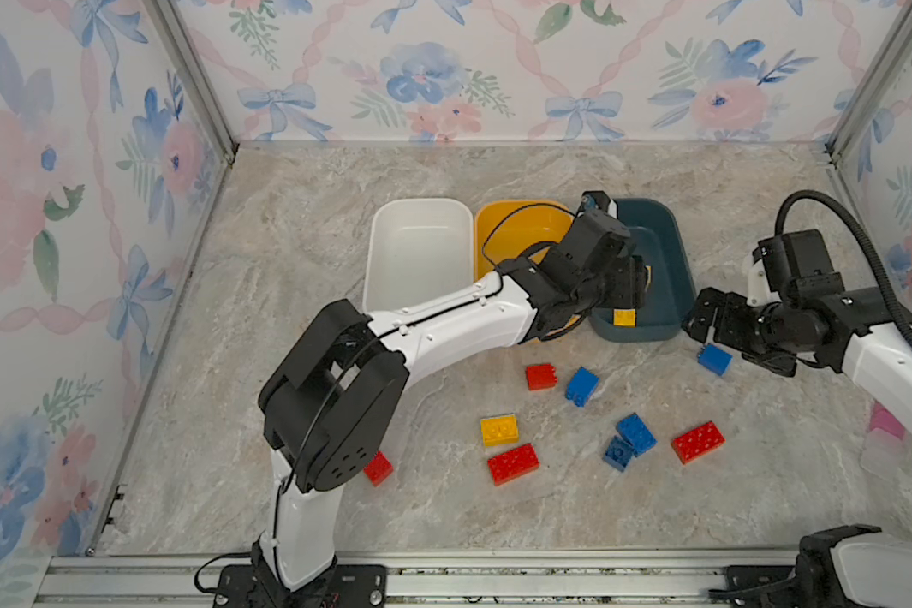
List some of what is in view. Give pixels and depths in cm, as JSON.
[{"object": "red lego brick", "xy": [707, 438], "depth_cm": 86.2}, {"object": "small red lego brick", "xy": [539, 378], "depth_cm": 93.7}, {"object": "long red lego", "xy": [505, 468], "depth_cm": 83.8}, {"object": "yellow lego brick", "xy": [499, 431], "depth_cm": 88.2}, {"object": "small dark blue lego", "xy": [619, 454], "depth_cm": 85.2}]
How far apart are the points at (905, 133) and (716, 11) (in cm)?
38.5
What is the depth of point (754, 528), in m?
0.81
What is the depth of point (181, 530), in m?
0.81
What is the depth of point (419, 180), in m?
1.19
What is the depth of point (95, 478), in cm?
87.5
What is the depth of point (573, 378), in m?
0.92
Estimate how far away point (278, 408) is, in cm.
51.2
